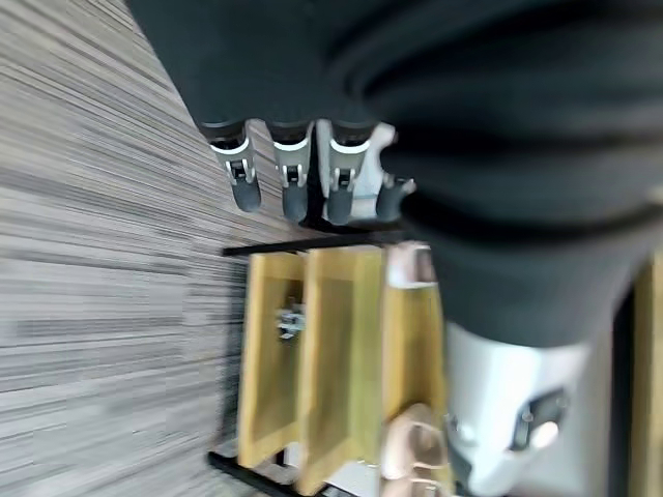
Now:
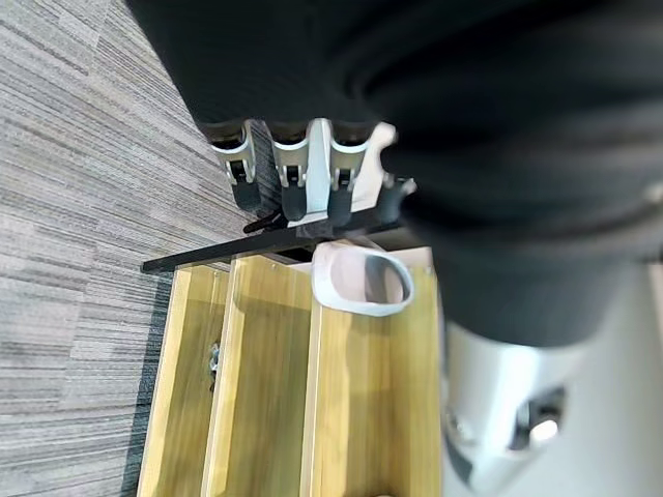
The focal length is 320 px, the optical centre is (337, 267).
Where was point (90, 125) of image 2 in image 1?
[176, 137]
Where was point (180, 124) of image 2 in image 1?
hidden
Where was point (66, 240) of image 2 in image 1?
[173, 237]
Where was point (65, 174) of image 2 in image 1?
[167, 183]
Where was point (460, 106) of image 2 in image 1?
on the gripper
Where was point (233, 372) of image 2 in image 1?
[315, 329]
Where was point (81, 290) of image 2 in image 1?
[185, 274]
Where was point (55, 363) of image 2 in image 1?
[176, 330]
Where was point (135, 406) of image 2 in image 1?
[226, 357]
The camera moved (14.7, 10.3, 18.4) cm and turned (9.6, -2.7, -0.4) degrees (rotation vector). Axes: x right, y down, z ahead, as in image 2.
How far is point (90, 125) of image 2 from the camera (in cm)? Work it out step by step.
Same point in image 1: (176, 137)
Lens distortion: small
Without the rotation = (176, 137) rotated by (-9.6, 2.7, 0.4) degrees = (203, 197)
Disparity in x = 203 - 90 = 113 px
Pixels from centre = 203 - 337 = -134 px
Depth = (focal length · move right - pixels from centre · move ahead) / disparity = (320 · 14.7 - (-134) · 18.4) / 113 = (4704 - (-2465.6)) / 113 = 7169.6 / 113 = 63.4 cm
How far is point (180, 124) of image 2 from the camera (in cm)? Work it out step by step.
Same point in image 1: hidden, so can't triangulate
Depth ≈ 78.5 cm
